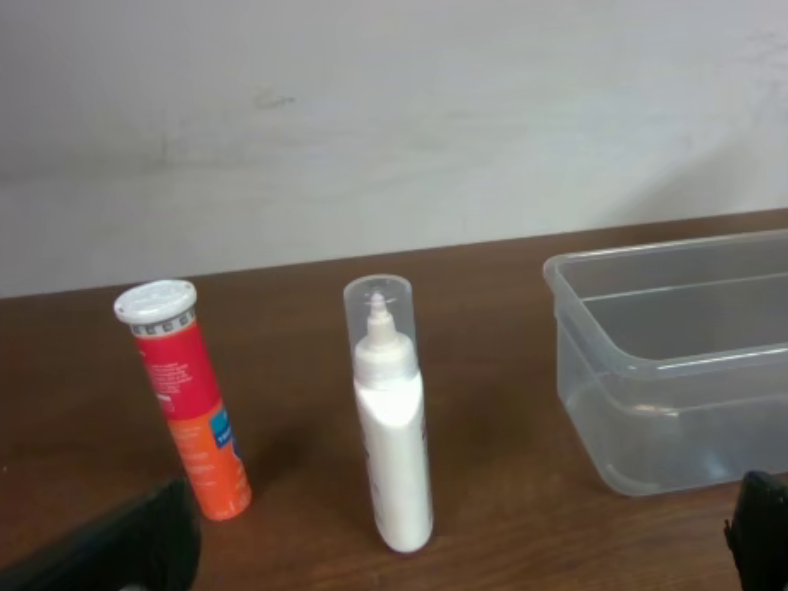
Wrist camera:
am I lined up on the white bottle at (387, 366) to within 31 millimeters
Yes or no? no
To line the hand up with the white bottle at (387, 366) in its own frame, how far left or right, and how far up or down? left 35 millimeters / down 55 millimeters
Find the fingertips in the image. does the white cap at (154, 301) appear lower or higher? higher
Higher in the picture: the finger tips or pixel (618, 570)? the finger tips
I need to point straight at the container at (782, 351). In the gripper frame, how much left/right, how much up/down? right 153 millimeters / down 64 millimeters
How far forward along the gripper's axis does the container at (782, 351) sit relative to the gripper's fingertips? 162 millimeters
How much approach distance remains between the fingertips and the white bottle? 133 millimeters
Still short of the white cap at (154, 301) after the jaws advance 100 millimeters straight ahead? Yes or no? yes
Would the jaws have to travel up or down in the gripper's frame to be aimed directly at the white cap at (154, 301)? down
